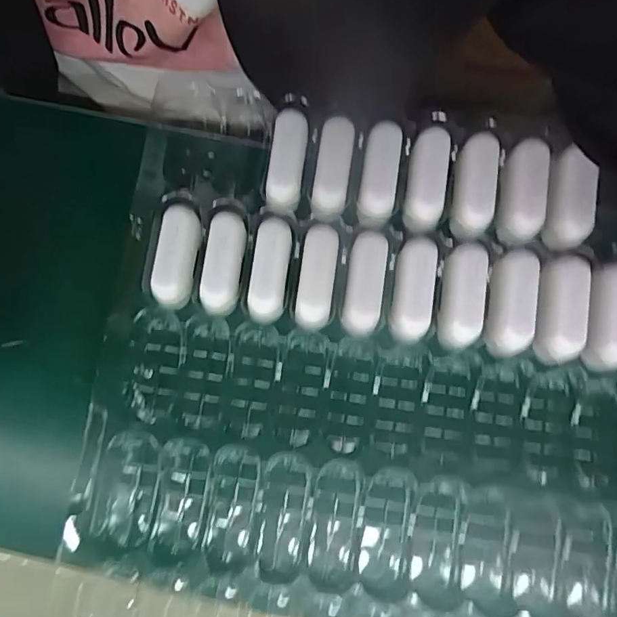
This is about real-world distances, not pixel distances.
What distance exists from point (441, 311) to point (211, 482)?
18.0 centimetres

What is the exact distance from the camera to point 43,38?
0.29 m

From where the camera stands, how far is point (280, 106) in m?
0.33

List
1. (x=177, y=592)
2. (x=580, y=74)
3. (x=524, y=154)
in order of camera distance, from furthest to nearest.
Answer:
1. (x=524, y=154)
2. (x=177, y=592)
3. (x=580, y=74)

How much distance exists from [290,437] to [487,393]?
0.13 metres

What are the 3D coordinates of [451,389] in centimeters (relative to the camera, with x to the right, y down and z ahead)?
(9.1, 5.3, 31.9)

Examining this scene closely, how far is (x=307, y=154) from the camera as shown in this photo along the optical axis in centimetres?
34.0

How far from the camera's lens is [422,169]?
327 millimetres

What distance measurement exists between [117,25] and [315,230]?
159 mm

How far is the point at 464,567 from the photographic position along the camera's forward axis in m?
0.29

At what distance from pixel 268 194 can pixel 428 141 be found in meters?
0.11

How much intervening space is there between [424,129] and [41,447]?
1.101 ft

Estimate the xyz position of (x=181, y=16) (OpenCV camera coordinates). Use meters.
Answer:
(-0.064, -0.144, 0.251)

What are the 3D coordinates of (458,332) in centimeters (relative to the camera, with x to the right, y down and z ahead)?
(9.1, 1.6, 30.6)

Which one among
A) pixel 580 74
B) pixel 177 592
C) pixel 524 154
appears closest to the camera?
pixel 580 74

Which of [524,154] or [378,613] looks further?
[524,154]

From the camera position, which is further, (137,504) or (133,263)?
(133,263)

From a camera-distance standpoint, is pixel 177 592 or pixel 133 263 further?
pixel 133 263

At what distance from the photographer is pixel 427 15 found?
294 mm

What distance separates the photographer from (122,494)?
11.64 inches

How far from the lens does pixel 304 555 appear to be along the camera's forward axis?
28.9 cm

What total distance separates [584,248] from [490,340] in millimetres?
83

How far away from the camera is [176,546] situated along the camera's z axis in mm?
292
